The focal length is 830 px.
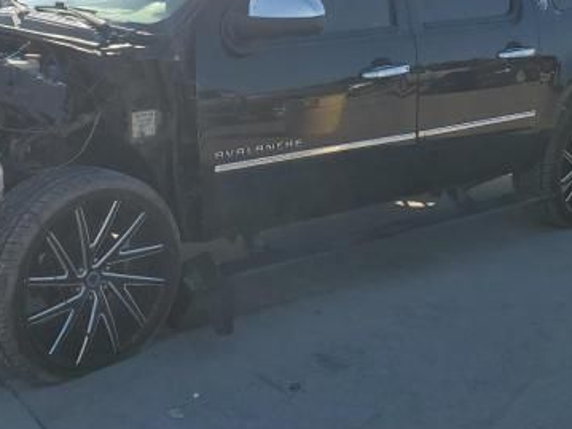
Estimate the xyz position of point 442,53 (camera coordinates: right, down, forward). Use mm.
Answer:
(819, -848, 4396)

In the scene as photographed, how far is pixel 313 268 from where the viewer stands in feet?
16.2

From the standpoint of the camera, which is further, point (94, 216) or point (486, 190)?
point (486, 190)

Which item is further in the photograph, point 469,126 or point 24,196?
point 469,126

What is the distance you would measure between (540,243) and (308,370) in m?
2.38

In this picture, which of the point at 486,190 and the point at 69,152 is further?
the point at 486,190

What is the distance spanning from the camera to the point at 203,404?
3402mm

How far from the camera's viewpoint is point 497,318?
14.2 ft

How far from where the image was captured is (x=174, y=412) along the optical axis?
334 cm

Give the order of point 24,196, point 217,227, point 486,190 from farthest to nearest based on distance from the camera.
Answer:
point 486,190 → point 217,227 → point 24,196

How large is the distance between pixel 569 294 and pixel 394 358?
1.34 metres

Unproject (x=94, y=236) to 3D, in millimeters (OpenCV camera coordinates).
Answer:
(-806, 95, 3460)

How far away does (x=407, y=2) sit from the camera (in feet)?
14.0

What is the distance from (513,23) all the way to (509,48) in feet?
0.55

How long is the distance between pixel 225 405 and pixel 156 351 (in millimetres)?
575

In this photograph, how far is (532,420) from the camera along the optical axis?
3384mm

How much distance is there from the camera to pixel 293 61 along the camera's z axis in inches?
150

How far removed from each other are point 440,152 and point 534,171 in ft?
3.48

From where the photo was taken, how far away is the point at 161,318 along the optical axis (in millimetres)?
3748

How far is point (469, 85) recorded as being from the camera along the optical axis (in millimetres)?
4576

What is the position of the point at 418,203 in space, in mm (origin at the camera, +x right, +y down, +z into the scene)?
(946, -84, 6063)

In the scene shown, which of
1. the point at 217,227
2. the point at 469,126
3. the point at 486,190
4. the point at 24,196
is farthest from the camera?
the point at 486,190

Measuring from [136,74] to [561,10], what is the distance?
288 cm
